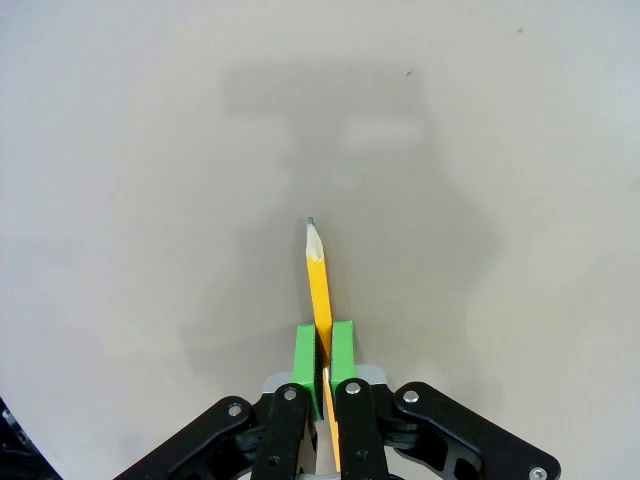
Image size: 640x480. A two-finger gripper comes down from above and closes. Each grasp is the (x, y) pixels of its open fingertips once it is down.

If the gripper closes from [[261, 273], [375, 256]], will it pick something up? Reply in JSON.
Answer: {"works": true}

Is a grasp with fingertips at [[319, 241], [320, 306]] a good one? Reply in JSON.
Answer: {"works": false, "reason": "too_narrow"}

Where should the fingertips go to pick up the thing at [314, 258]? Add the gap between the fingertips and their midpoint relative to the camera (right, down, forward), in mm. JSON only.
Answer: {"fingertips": [[285, 276], [354, 273]], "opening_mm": 29, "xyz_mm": [-2, 10, 150]}

